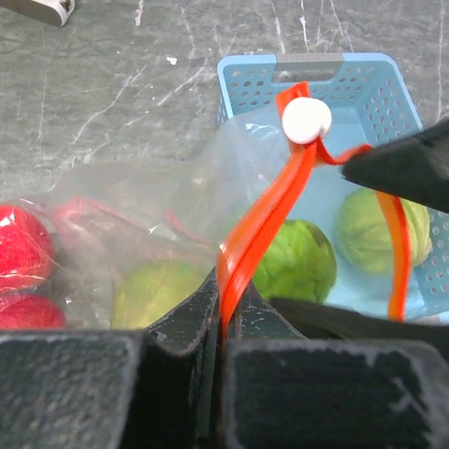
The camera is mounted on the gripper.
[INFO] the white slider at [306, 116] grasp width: 1.7 cm
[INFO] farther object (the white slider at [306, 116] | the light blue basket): the light blue basket
